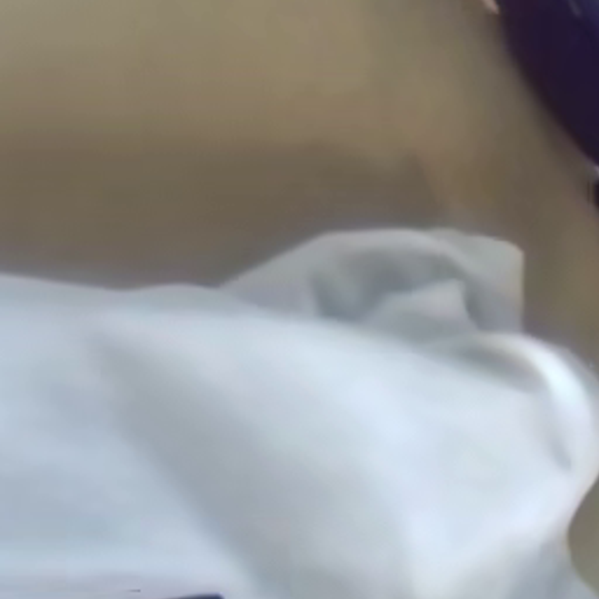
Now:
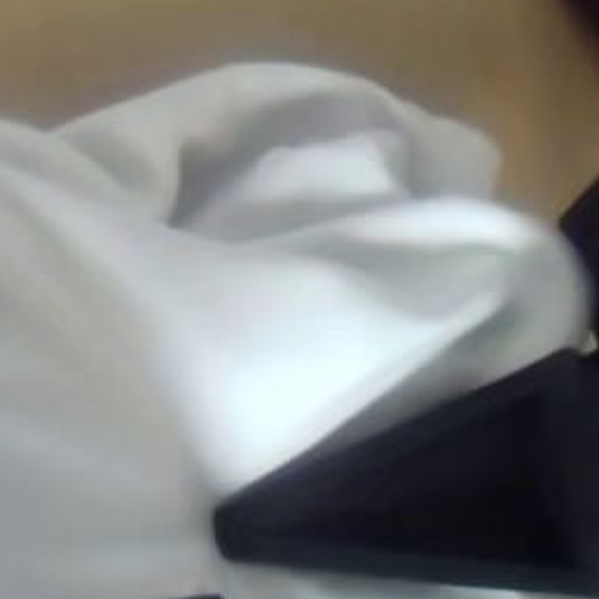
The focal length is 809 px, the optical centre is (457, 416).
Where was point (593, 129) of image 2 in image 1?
[579, 231]
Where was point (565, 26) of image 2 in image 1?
[541, 141]
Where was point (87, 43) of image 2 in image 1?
[146, 208]
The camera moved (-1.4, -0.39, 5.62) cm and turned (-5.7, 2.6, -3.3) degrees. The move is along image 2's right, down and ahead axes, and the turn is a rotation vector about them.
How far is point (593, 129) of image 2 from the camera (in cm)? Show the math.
Same point in image 1: (579, 231)
Lens distortion: too large to triangulate
Estimated depth ≈ 36.4 cm
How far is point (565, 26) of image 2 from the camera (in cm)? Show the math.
Same point in image 1: (541, 141)
Lens distortion: too large to triangulate
Estimated depth ≈ 34.6 cm
